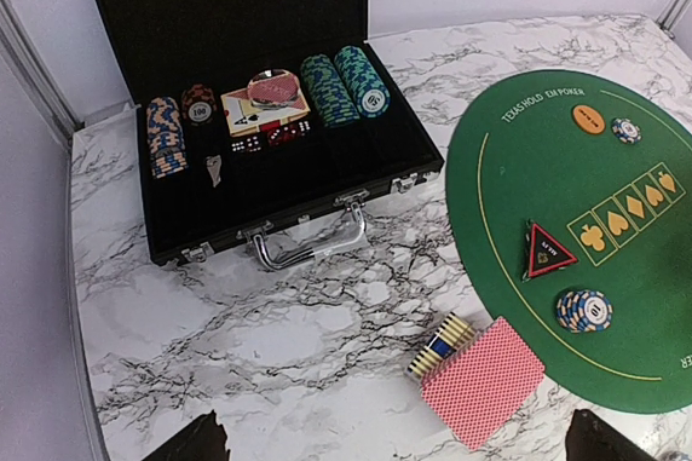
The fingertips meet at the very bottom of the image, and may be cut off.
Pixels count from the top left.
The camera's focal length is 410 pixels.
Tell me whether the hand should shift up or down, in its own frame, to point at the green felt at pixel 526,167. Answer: down
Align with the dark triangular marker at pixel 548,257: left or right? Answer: right
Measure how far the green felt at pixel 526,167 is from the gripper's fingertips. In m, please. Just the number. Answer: 0.409
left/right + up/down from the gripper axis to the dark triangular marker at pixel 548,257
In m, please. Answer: 0.156 right / 0.100 down
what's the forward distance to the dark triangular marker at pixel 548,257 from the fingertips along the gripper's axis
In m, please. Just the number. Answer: 0.280
